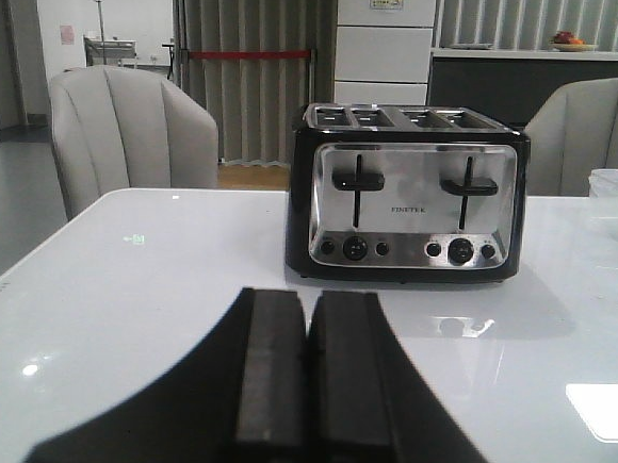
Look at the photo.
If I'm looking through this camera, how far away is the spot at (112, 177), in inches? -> Relative to the camera, the spot at (112, 177) sits at a depth of 59.6 in.
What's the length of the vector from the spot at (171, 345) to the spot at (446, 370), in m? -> Going straight from the spot at (171, 345) to the spot at (446, 370) covers 0.239 m.
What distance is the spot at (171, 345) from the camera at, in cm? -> The spot at (171, 345) is at a depth of 47.1 cm.
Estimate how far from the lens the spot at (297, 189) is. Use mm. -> The camera is separated from the spot at (297, 189) by 550 mm.
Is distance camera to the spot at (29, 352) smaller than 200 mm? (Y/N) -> N.
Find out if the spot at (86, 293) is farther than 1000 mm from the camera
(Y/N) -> N.
